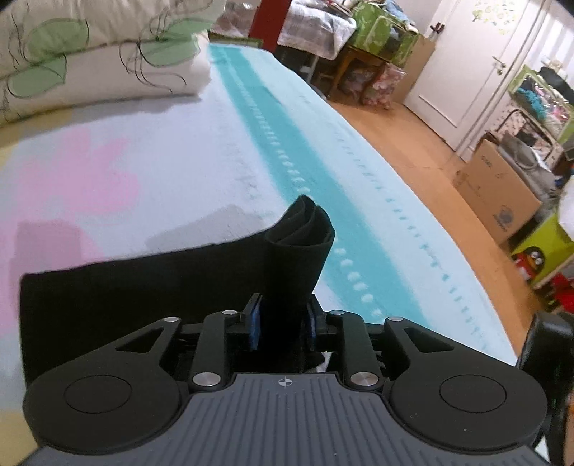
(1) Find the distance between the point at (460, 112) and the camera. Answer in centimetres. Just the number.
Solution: 153.3
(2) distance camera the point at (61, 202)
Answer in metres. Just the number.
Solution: 0.239
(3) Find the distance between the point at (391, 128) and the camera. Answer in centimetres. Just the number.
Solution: 149.1
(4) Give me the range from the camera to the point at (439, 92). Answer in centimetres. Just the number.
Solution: 162.3
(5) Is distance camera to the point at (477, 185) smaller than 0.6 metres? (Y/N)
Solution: N
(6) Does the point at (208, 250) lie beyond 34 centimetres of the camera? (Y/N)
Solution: N
